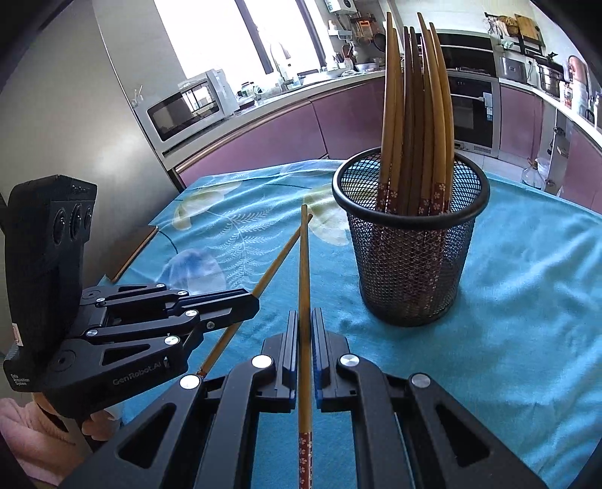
Q: distance pixel <385, 338> and pixel <225, 263>
Give it in centimetres.
A: 19.2 centimetres.
Q: What's the camera depth reading for pixel <225, 263>? Give it in centimetres.
A: 25.9 centimetres.
Q: Is pixel <335, 445> less than 4 centimetres away from where the picture was taken? (Y/N)
A: N.
Q: Depth ordering question: the microwave seen at <184, 107> in front of pixel <462, 401> relative to the camera? (Y/N)
A: N.
Q: how far pixel <462, 401> from the microwave seen at <184, 107>
Give it in centimetres.
A: 109.3 centimetres.
Q: Now determine: pixel <490, 184> or pixel <385, 338>, which is farther from the camera?
A: Pixel <490, 184>.
